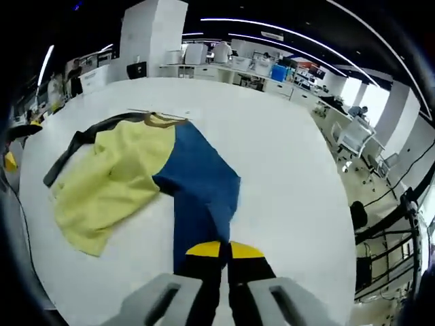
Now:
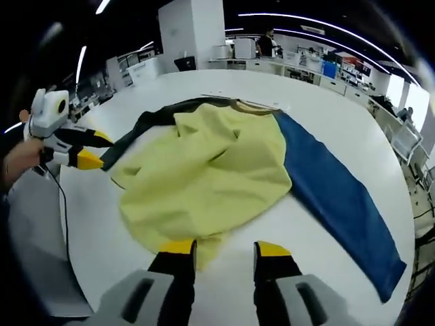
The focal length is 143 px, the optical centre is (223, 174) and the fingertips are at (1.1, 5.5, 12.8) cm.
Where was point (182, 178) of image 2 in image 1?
[89, 190]
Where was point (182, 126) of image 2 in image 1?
[97, 145]
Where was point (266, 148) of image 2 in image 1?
[139, 161]
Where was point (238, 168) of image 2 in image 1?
[124, 178]
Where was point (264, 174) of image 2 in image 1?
[138, 182]
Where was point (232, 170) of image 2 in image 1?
[121, 181]
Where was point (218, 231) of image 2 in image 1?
[103, 227]
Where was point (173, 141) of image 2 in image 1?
[90, 159]
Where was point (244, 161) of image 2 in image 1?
[127, 173]
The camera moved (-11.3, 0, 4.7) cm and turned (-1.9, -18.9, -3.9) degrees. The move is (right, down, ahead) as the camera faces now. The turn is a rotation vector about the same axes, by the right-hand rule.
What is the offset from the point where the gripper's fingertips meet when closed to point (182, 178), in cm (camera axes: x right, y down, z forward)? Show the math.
Match in image 1: (89, 190)
Lens distortion: too large to triangulate
Depth by eye ≈ 18.0 cm
Right of the camera ≈ -5.3 cm
Down from the camera ≈ 0.6 cm
Offset = (right, down, depth) - fingertips = (-5.3, 0.6, 18.0) - (1.1, 5.5, 12.8) = (-6.4, -4.9, 5.2) cm
Between the fingers? no
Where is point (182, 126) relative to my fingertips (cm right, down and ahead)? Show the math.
Match in image 1: (97, 145)
Lens distortion: too large to triangulate
Depth by eye ≈ 25.6 cm
Right of the camera ≈ -7.8 cm
Down from the camera ≈ -9.2 cm
Offset = (right, down, depth) - fingertips = (-7.8, -9.2, 25.6) - (1.1, 5.5, 12.8) = (-8.9, -14.7, 12.8) cm
Between the fingers? no
